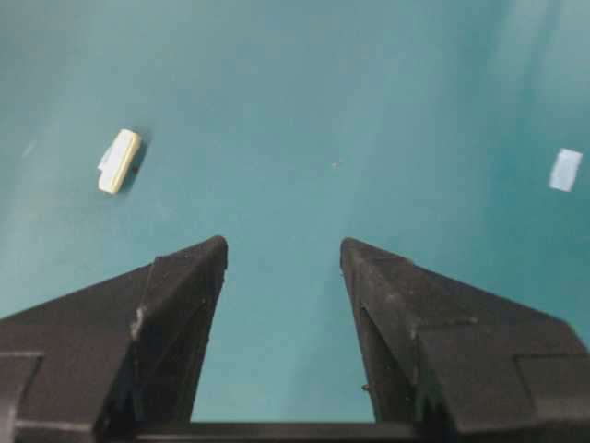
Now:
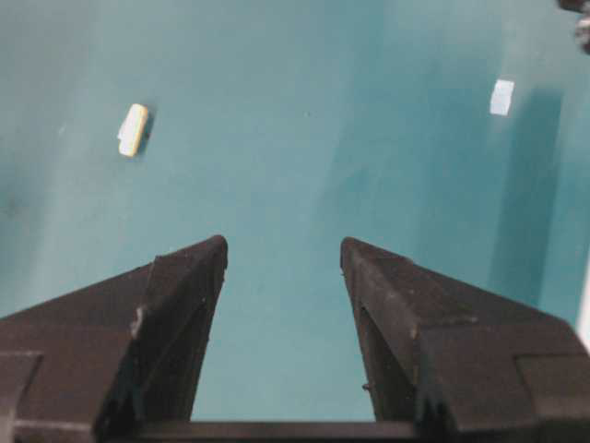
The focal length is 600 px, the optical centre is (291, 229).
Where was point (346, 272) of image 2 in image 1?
on the gripper
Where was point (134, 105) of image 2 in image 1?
[123, 131]
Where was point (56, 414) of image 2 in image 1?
on the gripper
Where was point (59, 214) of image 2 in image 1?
[14, 258]
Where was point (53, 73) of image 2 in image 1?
[24, 80]
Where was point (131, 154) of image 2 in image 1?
[113, 191]
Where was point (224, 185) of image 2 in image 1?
hidden
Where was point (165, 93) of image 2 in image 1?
[163, 119]
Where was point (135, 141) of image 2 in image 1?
[119, 175]
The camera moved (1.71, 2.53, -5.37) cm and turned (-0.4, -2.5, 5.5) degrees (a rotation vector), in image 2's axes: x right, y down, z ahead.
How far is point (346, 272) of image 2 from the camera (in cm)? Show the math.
Same point in image 1: it moves with the camera, so can't triangulate
Depth ≈ 14.6 cm
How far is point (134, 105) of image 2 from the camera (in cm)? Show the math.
Same point in image 1: (123, 131)
Lens distortion: small
Without the rotation = (123, 131) rotated by (0.4, 2.5, -5.5) degrees = (142, 143)
Disparity in y = 143 - 105 = 38 px
Pixels from centre = 143 - 229 = -86 px
Depth = (focal length × move down - pixels from centre × move ahead) / disparity = (600 × 2.53 - (-86) × (-5.37)) / 38 = (1518 - 461.82) / 38 = 1056.18 / 38 = 27.8 cm
